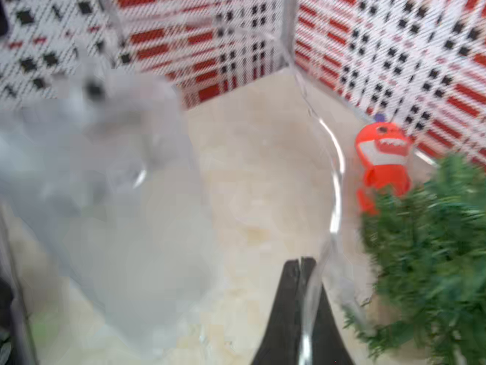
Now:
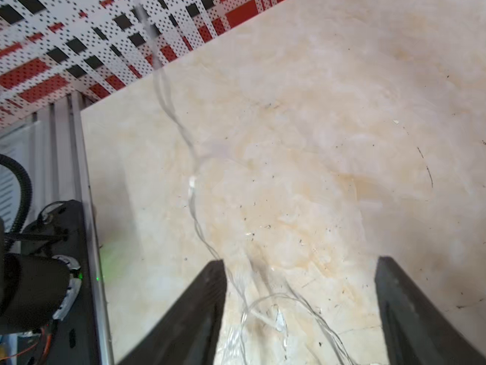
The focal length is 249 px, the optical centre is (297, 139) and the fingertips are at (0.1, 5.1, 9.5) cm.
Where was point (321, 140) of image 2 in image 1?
[233, 205]
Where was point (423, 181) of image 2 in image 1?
[296, 226]
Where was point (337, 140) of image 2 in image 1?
[243, 204]
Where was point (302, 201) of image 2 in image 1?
[218, 250]
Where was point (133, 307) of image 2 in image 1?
[67, 361]
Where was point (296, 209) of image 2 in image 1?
[214, 256]
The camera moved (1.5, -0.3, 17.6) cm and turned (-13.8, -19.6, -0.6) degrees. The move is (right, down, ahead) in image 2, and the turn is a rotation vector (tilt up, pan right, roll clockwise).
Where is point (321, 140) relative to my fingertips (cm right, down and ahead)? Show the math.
In image 1: (233, 205)
Lens distortion: small
Corrected for the turn = (233, 205) rotated by (13.8, 19.6, 0.6) degrees = (320, 142)
Shift in y = 142 - 140 = 2 px, too small to triangulate
Depth by eye ~ 32.6 cm
Right of the camera = (x - centre x) * depth / focal length = (321 - 297) * 32.6 / 249 = 3.1 cm
Down from the camera = (y - centre y) * depth / focal length = (140 - 139) * 32.6 / 249 = 0.1 cm
Offset = (right, down, depth) - fingertips = (3.1, 0.1, 32.6) - (0.1, 5.1, 9.5) = (3.0, -5.0, 23.1) cm
Would closing now pinch that exact spot? no
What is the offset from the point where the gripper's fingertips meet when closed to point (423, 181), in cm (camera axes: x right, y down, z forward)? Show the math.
In image 1: (296, 226)
Lens distortion: small
Corrected for the turn = (296, 226) rotated by (13.8, 19.6, 0.6) degrees = (382, 166)
Shift in x = 382 - 423 = -41 px
Pixels from centre = 382 - 297 = 85 px
Depth = (focal length * move right - pixels from centre * move ahead) / shift = (249 * 1.5 - 85 * 17.6) / (-41) = (373.5 - 1496) / (-41) = -1122.5 / (-41) = 27.4 cm
Right of the camera ~ 13.9 cm
Down from the camera ~ 4.3 cm
Offset = (right, down, depth) - fingertips = (13.9, 4.3, 27.4) - (0.1, 5.1, 9.5) = (13.8, -0.8, 17.9) cm
Would closing now pinch that exact spot? no
